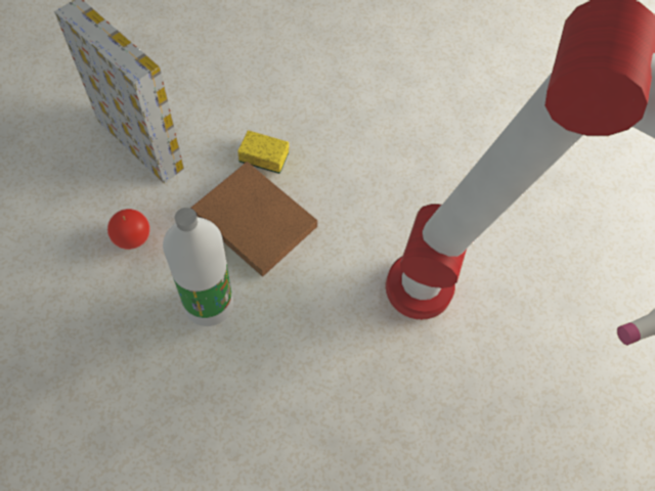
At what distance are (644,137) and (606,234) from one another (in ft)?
0.893

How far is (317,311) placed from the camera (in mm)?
1213

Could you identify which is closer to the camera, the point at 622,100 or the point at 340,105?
the point at 622,100

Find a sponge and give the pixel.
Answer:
[263,151]

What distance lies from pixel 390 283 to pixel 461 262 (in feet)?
0.606

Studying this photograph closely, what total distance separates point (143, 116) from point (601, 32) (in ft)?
2.463

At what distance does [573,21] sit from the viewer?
682mm

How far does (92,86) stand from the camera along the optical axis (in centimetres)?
124.3

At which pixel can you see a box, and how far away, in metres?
[122, 88], 1.122 metres

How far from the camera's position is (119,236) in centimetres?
119.7

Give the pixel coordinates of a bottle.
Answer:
(199,268)

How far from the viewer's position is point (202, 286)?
104.1 centimetres

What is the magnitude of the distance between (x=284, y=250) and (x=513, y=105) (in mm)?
615

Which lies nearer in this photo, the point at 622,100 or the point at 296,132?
the point at 622,100

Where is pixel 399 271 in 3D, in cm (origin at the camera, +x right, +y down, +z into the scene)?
(13.1, 4.7, 122.0)

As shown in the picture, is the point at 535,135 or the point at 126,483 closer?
the point at 535,135

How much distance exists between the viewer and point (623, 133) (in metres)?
1.439

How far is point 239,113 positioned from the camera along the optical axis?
1.410 m

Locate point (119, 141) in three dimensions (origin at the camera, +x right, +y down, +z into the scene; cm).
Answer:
(-42.1, -21.0, 136.0)

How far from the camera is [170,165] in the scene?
4.238 feet
